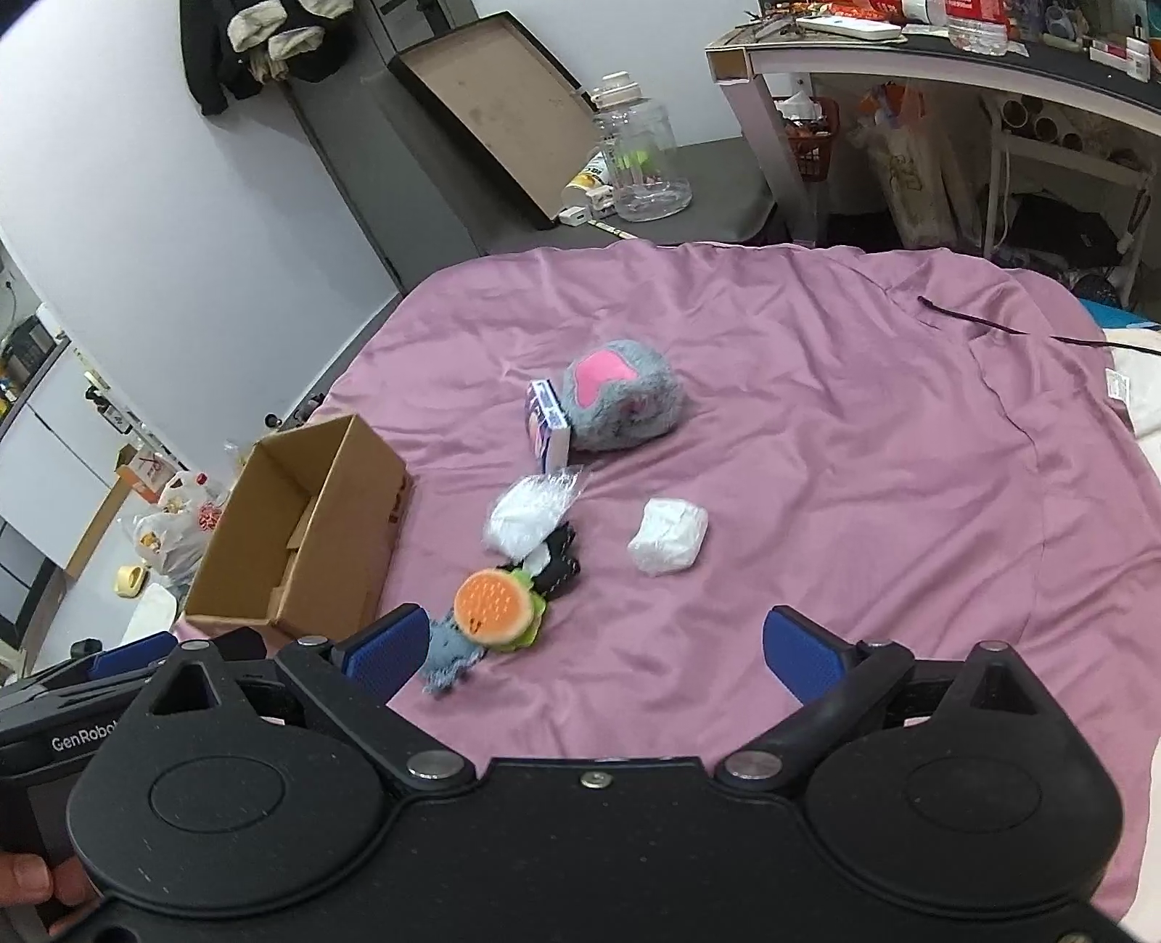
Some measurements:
Moving the blue-grey knitted toy at [450, 657] only sideways to close the gap with the white wad, does it go left or right?
Answer: right
After a horizontal flip of the picture, which one should I tell a viewer is the leftmost, the blue-grey knitted toy at [450, 657] or the white wad?
Answer: the white wad
If you cropped rows off the bottom of the photo one at a time, which of the blue-grey knitted toy at [450, 657] or the blue packet at [546, 425] would disappear first?
Answer: the blue-grey knitted toy
